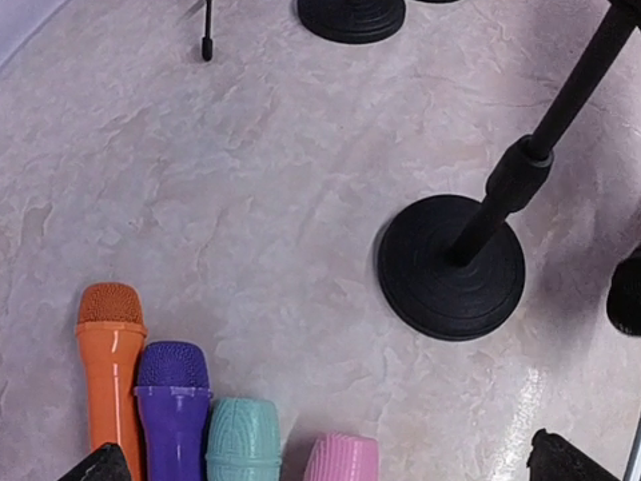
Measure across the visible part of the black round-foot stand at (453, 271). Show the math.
Physical span ≈ 10.9 cm
Edge pixels: (390, 223), (510, 314)
Span in the image = sqrt((510 - 390)^2 + (314 - 223)^2) = 151 px
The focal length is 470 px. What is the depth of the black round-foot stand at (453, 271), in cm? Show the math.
Distance = focal length * physical span / span in the image = 470 * 10.9 / 151 = 33.9 cm
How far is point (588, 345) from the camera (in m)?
0.31
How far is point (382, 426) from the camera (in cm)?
29.0
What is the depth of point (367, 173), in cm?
37.0
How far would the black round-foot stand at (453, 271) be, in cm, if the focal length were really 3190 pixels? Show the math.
Distance = focal length * physical span / span in the image = 3190 * 10.9 / 151 = 230.3 cm
